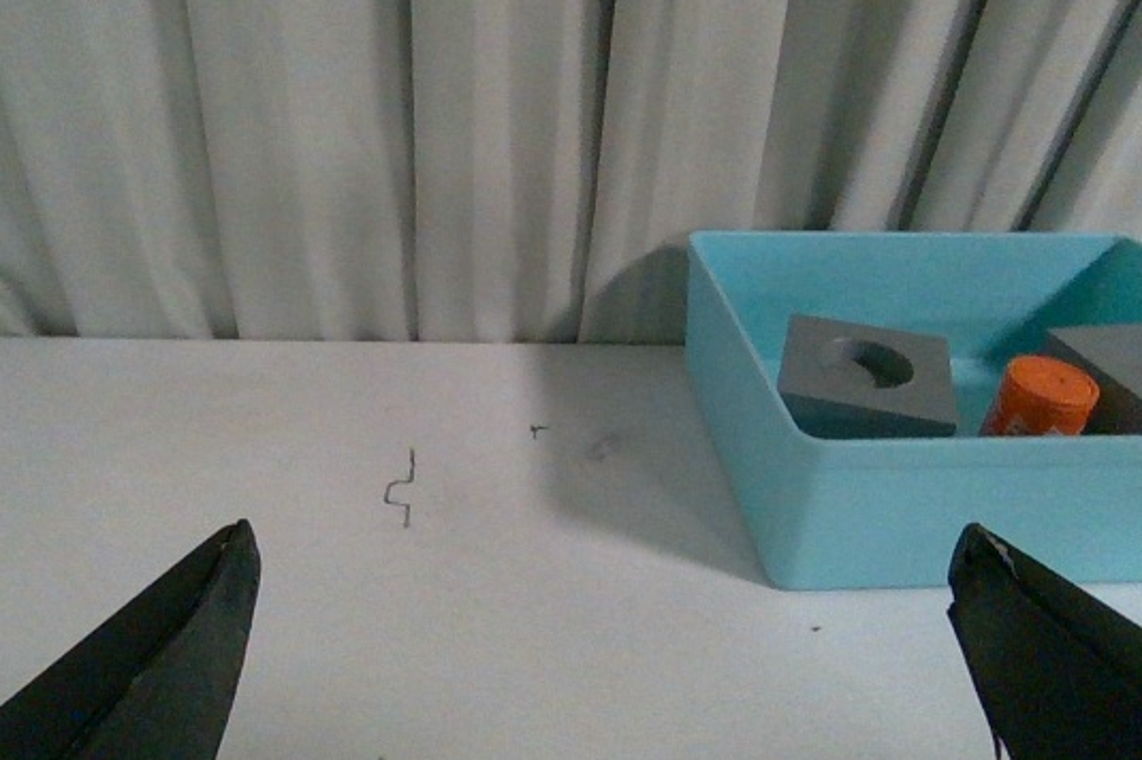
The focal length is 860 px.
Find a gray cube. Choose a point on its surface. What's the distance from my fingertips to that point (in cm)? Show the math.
Where the fingertips would meet: at (584, 533), depth ≈ 10.2 cm
Gray cube: at (854, 378), depth ≈ 45.3 cm
Ahead = object depth − fingertip depth = 45.3 − 10.2 = 35.1 cm
Right of the fingertips ≈ 17.5 cm
Down from the fingertips ≈ -0.8 cm
Total distance = √(ahead² + right² + down²) = √(35.1² + 17.5² + (-0.8)²) = 39.2 cm
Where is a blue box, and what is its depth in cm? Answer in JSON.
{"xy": [844, 513], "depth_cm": 39.9}
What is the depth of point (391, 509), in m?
0.488
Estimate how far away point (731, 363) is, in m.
0.488
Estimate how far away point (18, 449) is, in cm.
52.7
